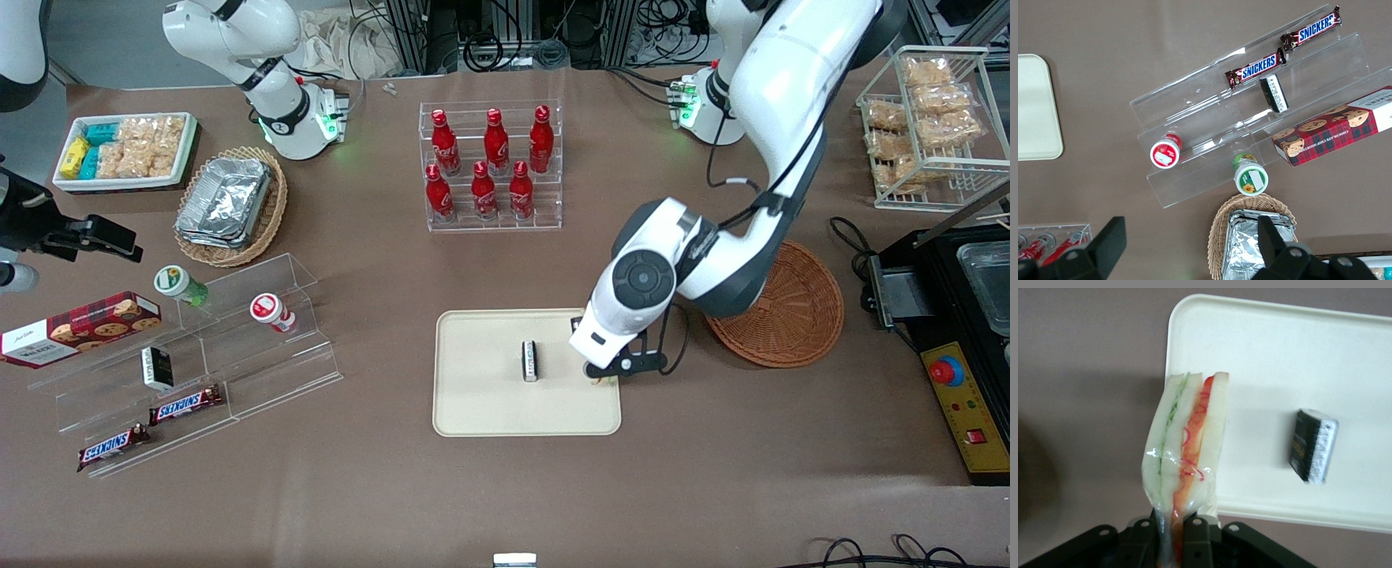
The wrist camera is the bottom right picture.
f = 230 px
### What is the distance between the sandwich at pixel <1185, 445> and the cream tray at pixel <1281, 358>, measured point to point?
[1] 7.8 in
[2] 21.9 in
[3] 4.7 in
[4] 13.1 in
1

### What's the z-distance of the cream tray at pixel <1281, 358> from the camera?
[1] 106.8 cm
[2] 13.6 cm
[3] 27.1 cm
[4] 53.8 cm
3

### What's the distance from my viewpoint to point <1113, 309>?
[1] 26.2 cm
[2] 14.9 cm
1

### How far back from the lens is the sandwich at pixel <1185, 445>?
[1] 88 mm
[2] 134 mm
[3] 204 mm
2

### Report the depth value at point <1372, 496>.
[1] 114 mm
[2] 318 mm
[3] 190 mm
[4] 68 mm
2

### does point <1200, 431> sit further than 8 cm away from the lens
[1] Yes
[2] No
1

